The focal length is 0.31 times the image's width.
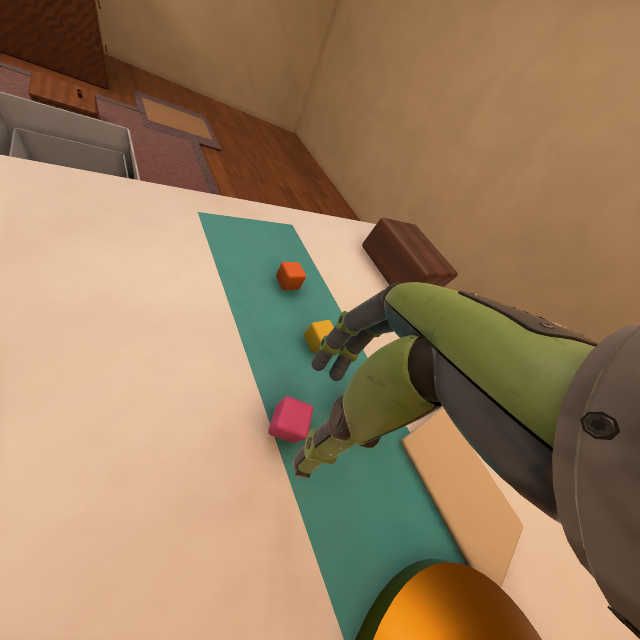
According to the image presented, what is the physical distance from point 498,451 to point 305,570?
20.2 cm

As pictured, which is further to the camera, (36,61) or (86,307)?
(36,61)

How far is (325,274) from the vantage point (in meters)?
0.383

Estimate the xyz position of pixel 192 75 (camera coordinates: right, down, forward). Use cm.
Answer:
(-145.9, -279.7, 257.7)

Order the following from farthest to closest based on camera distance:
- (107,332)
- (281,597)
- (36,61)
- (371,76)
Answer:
(371,76), (36,61), (107,332), (281,597)

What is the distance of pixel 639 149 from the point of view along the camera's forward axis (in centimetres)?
121.7

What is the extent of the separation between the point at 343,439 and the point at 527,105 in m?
2.493

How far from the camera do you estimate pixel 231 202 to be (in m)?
0.377

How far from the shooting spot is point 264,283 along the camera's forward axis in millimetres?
308

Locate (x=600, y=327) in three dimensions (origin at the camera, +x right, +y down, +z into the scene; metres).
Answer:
(1.750, 0.047, 1.405)

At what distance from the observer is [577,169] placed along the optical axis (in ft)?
4.568

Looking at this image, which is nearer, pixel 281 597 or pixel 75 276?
pixel 281 597

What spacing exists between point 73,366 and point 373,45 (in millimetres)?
3671

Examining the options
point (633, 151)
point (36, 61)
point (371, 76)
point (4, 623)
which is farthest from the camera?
point (371, 76)

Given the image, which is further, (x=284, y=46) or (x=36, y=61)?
(x=284, y=46)

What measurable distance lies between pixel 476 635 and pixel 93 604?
25.1 centimetres

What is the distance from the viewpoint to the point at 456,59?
1796mm

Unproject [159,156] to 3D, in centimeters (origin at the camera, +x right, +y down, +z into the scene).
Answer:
(-119.6, -121.8, 167.8)

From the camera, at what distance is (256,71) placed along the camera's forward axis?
2.771m

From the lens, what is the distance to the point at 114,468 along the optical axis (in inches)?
6.01

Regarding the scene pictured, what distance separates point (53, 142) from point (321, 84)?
317.5 centimetres

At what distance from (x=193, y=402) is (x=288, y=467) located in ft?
0.330

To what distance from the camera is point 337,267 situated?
1.349 feet
